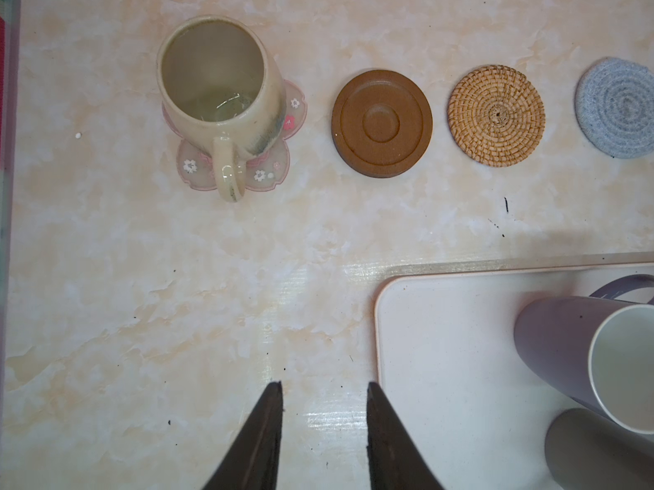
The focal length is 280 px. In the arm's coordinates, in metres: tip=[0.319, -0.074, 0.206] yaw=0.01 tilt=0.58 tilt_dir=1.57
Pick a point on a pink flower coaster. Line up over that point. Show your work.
Pink flower coaster: at (267, 167)
Spot straight below the gripper: (319, 311)
Error right in the image ≈ -0.056 m
Error up in the image ≈ 0.144 m
Image right, in the arm's axes = (cos(yaw), sin(yaw)) = (cos(0.01), sin(0.01)) = (1.000, 0.010)
Image up, in the arm's axes = (-sin(yaw), cos(yaw)) = (-0.010, 1.000)
Move = error right × image right + error up × image up = -0.056 × (1.000, 0.010) + 0.144 × (-0.010, 1.000) = (-0.057, 0.143) m
New position = tip + move = (0.319, -0.074) + (-0.057, 0.143) = (0.262, 0.069) m
Length of the move = √((-0.057)² + 0.143²) = 0.154 m
Lined up before the move (within 0.02 m)? 0.154 ≥ 0.02, so no
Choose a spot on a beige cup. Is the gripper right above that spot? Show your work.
Beige cup: at (220, 80)
Spot straight below the gripper: (319, 311)
Error right in the image ≈ -0.096 m
Error up in the image ≈ 0.213 m
Image right, in the arm's axes = (cos(yaw), sin(yaw)) = (cos(0.01), sin(0.01)) = (1.000, 0.010)
Image up, in the arm's axes = (-sin(yaw), cos(yaw)) = (-0.010, 1.000)
Move = error right × image right + error up × image up = -0.096 × (1.000, 0.010) + 0.213 × (-0.010, 1.000) = (-0.098, 0.212) m
New position = tip + move = (0.319, -0.074) + (-0.098, 0.212) = (0.221, 0.138) m
Length of the move = √((-0.098)² + 0.212²) = 0.234 m
Lined up (within 0.02 m)? 0.234 ≥ 0.02, so no
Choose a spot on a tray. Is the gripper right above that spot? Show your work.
Tray: at (477, 409)
Spot straight below the gripper: (319, 311)
Error right in the image ≈ 0.161 m
Error up in the image ≈ -0.094 m
Image right, in the arm's axes = (cos(yaw), sin(yaw)) = (cos(0.01), sin(0.01)) = (1.000, 0.010)
Image up, in the arm's axes = (-sin(yaw), cos(yaw)) = (-0.010, 1.000)
Move = error right × image right + error up × image up = 0.161 × (1.000, 0.010) + (-0.094) × (-0.010, 1.000) = (0.162, -0.092) m
New position = tip + move = (0.319, -0.074) + (0.162, -0.092) = (0.481, -0.166) m
Length of the move = √(0.162² + (-0.092)²) = 0.186 m
Lined up (within 0.02 m)? 0.186 ≥ 0.02, so no
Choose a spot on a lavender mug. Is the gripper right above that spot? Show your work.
Lavender mug: at (634, 356)
Spot straight below the gripper: (319, 311)
Error right in the image ≈ 0.275 m
Error up in the image ≈ -0.032 m
Image right, in the arm's axes = (cos(yaw), sin(yaw)) = (cos(0.01), sin(0.01)) = (1.000, 0.010)
Image up, in the arm's axes = (-sin(yaw), cos(yaw)) = (-0.010, 1.000)
Move = error right × image right + error up × image up = 0.275 × (1.000, 0.010) + (-0.032) × (-0.010, 1.000) = (0.275, -0.029) m
New position = tip + move = (0.319, -0.074) + (0.275, -0.029) = (0.594, -0.103) m
Length of the move = √(0.275² + (-0.029)²) = 0.277 m
Lined up (within 0.02 m)? 0.277 ≥ 0.02, so no
